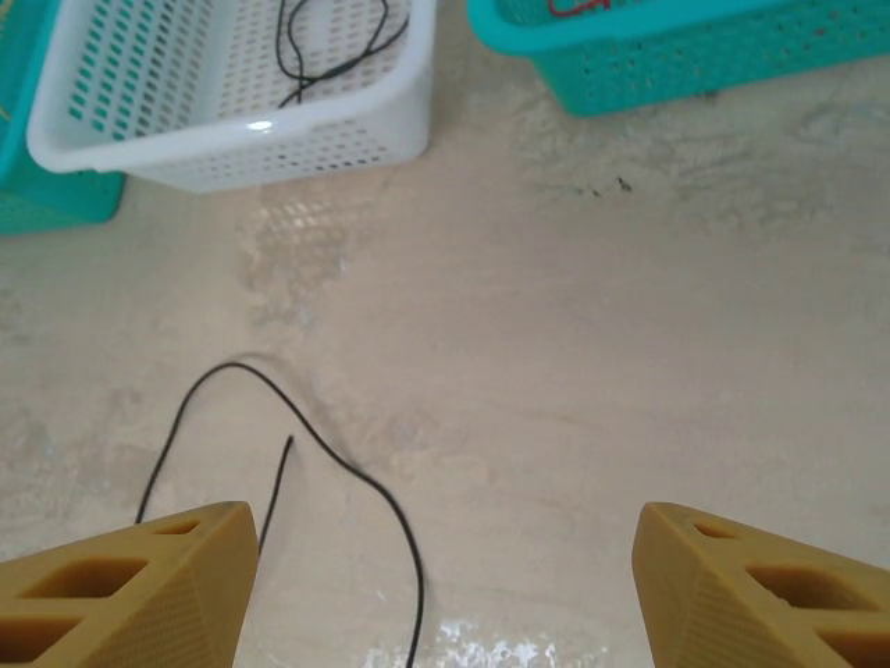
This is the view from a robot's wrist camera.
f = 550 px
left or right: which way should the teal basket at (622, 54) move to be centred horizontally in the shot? Left.
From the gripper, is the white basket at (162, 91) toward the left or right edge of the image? Left.
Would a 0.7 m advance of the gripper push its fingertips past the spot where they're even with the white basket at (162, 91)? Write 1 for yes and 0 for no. 1
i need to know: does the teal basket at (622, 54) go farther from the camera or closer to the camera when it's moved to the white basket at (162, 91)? Farther.
